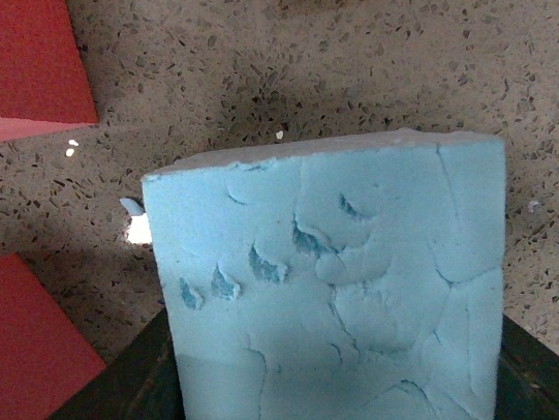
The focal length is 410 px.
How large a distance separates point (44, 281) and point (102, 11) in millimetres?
81

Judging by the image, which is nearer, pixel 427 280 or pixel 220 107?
pixel 427 280

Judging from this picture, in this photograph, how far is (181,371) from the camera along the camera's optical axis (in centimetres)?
7.0

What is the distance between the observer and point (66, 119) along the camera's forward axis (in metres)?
0.099

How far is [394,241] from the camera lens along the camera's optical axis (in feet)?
0.222

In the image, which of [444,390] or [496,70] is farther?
[496,70]

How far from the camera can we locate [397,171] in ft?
0.220

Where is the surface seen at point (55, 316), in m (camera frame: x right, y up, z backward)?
(-0.067, -0.032, -0.123)

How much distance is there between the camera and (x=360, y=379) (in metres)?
0.070

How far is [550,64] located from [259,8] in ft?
0.303

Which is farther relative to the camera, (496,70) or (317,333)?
(496,70)

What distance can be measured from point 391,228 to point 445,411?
0.111ft

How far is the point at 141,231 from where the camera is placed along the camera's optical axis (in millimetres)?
124

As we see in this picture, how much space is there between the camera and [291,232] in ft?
0.220

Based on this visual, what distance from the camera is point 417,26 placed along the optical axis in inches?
4.84

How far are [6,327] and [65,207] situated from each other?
3.6 centimetres

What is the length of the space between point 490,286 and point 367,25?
8.6 centimetres

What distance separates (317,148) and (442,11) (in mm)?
81

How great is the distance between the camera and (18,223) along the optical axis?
0.399 feet

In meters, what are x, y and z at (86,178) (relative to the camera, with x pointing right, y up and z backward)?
(-0.057, 0.009, -0.121)

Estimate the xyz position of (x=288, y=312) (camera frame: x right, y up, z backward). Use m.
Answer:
(0.002, -0.017, -0.069)
